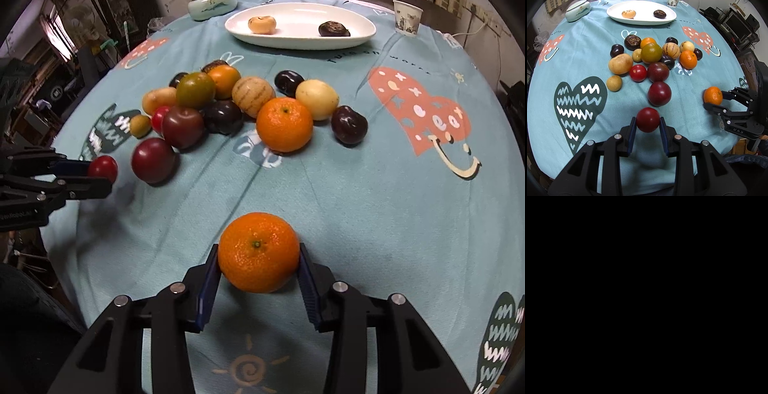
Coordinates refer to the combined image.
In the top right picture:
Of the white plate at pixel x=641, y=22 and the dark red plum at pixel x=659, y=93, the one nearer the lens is the dark red plum.
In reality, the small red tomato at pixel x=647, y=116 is 3 cm wide.
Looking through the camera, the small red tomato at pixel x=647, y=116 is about 11 cm away.
